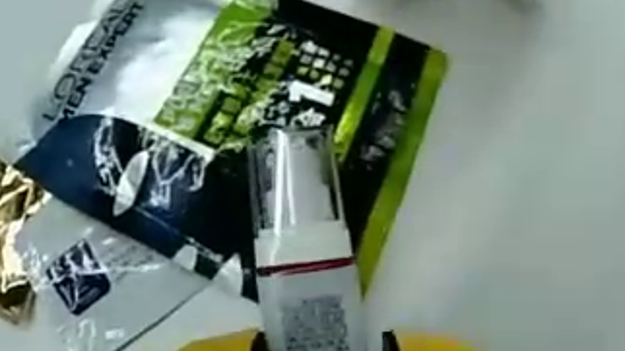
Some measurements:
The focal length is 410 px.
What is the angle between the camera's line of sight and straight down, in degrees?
15
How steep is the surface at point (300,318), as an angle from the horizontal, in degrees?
4
